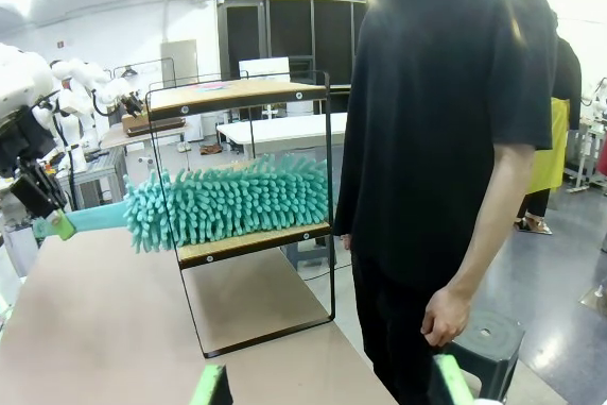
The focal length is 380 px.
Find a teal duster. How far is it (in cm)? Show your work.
Pixel: (231, 201)
Opposite edges: (194, 172), (203, 243)
Span in the image = sqrt((203 - 194)^2 + (243 - 172)^2) = 72 px
True span ≈ 9.4 cm
Depth = focal length * true span / span in the image = 380 * 9.4 / 72 = 49.6 cm
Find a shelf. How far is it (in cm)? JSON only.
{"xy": [255, 241], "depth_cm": 47.8}
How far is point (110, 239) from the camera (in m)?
0.877
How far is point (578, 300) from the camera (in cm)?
187.5
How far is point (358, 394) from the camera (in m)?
0.459
